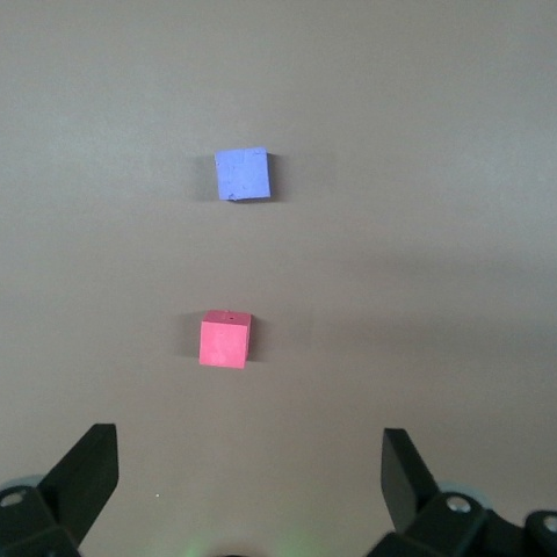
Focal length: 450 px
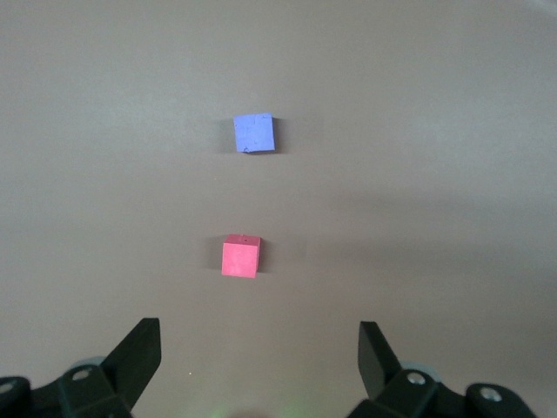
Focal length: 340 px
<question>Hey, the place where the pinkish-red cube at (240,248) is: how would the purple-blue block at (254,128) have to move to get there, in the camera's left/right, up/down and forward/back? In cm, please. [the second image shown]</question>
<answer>2.7 centimeters to the left, 19.9 centimeters down and 3.7 centimeters forward</answer>
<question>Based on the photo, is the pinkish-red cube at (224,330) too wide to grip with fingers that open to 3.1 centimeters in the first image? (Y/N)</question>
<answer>Y</answer>
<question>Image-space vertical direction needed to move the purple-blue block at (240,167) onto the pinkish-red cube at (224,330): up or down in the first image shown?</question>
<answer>Down</answer>
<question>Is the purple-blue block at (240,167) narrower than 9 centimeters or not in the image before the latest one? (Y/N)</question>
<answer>Y</answer>
